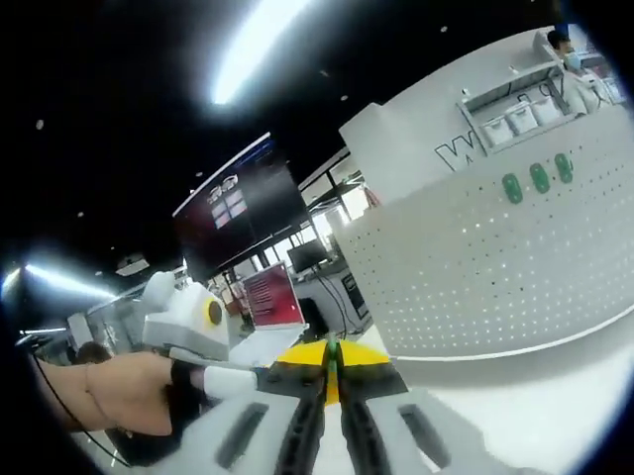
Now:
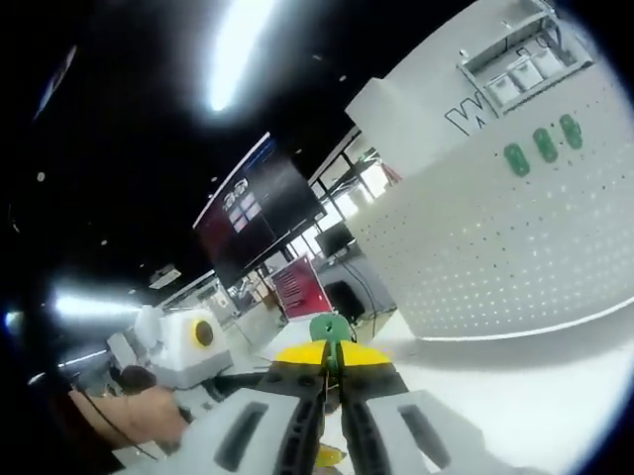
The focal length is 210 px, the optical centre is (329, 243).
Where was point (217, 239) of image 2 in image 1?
[195, 233]
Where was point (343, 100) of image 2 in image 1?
[339, 120]
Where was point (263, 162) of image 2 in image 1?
[257, 161]
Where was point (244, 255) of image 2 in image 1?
[220, 254]
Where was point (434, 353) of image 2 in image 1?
[409, 372]
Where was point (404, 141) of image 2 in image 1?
[391, 168]
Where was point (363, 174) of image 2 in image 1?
[343, 196]
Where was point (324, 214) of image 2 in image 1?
[310, 223]
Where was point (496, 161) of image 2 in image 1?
[493, 188]
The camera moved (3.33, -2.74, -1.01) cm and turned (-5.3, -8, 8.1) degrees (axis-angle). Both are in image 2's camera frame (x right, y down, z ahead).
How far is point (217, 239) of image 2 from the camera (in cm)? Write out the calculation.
In image 1: (195, 233)
Lens distortion: too large to triangulate
Depth: about 81.2 cm
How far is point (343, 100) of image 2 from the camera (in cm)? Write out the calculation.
In image 1: (339, 120)
Lens distortion: too large to triangulate
Depth: about 254.4 cm
